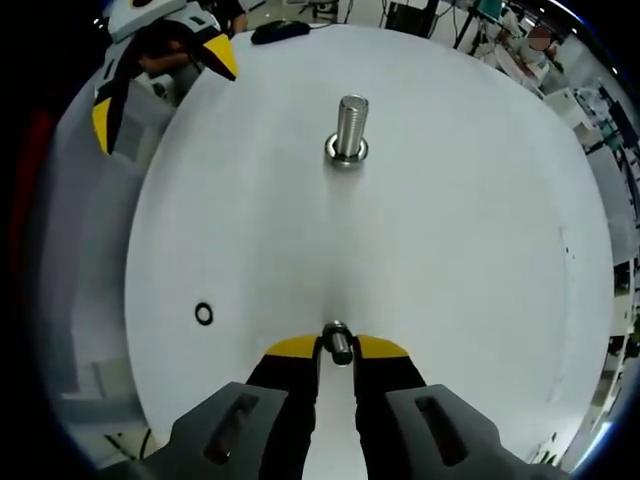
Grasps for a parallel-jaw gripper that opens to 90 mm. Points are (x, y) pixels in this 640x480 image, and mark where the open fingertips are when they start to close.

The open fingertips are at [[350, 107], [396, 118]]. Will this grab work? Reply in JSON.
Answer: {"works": false, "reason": "misses"}

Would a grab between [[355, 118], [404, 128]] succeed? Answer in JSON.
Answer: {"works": false, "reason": "finger_hits_object"}

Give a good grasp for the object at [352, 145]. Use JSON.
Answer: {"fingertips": [[322, 129], [376, 137]]}

